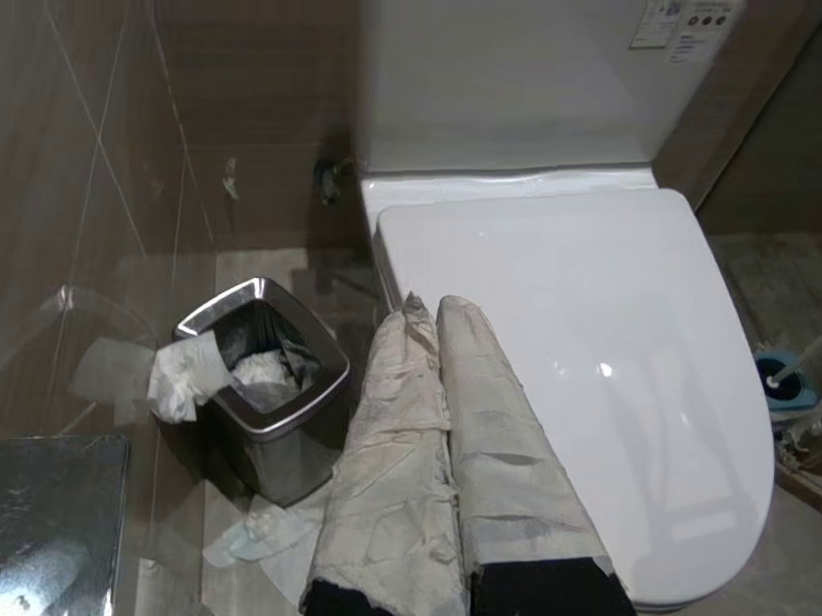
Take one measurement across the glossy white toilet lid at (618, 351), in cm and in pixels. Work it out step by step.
Actual size: about 45.0 cm
Edges: (497, 200), (761, 528)
Size in pixels = sqrt((761 - 497)^2 + (528 - 200)^2) = 421 px
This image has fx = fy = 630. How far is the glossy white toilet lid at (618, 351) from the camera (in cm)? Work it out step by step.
Depth = focal length * actual size / size in pixels = 630 * 45.0 / 421 = 67.3 cm
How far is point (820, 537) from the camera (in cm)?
101.1
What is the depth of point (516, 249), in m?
0.731
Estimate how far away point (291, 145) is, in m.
1.068
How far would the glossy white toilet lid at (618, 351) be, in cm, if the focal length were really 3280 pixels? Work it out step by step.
Depth = focal length * actual size / size in pixels = 3280 * 45.0 / 421 = 350.6 cm
